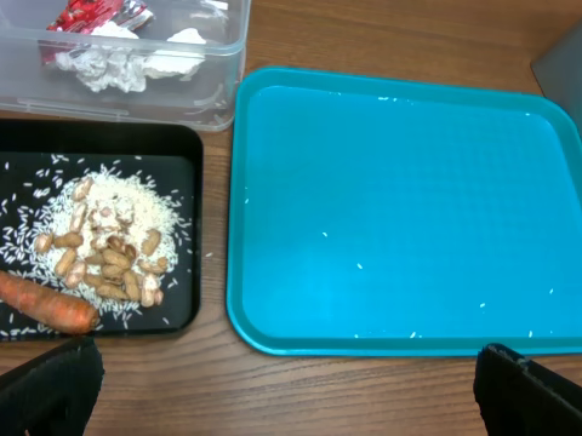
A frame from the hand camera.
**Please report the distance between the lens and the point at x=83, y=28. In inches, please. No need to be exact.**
15 in

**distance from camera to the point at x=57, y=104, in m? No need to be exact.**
0.38 m

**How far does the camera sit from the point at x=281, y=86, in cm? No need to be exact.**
45 cm

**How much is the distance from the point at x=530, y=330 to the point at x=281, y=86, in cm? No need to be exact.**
36 cm

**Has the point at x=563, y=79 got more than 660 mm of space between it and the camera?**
Nope

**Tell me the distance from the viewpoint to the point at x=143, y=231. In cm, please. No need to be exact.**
34 cm

